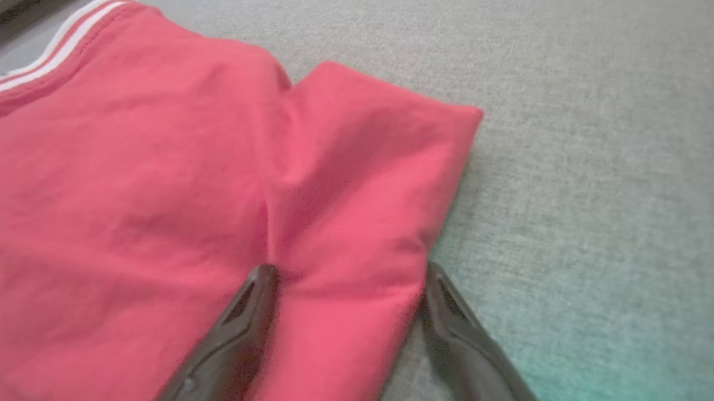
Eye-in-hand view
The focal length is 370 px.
does the spot at (x=576, y=369) exceed 2 in in distance from the camera
(A) No
(B) Yes
B
If I drew a straight line from the spot at (x=277, y=11) to the spot at (x=226, y=10), how long would it be?
(A) 3.4 in
(B) 1.8 in
B
Measure how far the spot at (x=544, y=345) and the spot at (x=650, y=287) are from each other.
(A) 1.1 in
(B) 2.4 in
A
Check which of the spot at (x=226, y=10) and the spot at (x=544, y=345) is farther from the camera.
(A) the spot at (x=544, y=345)
(B) the spot at (x=226, y=10)
B
I'd like the distance from the camera to the spot at (x=277, y=11).
(A) 9.7 in
(B) 4.6 in
(C) 2.2 in
(D) 20.2 in
A
Estimate how far from the lens the spot at (x=699, y=328) is.
(A) 8.5 in
(B) 5.0 in
(C) 2.9 in
C
Tell me if the spot at (x=650, y=287) is nearer to the camera than 2.5 in.
(A) No
(B) Yes
A
How far from the camera would you say the spot at (x=677, y=307) is?
(A) 3.0 in
(B) 0.7 in
(C) 1.8 in
(D) 1.1 in
A
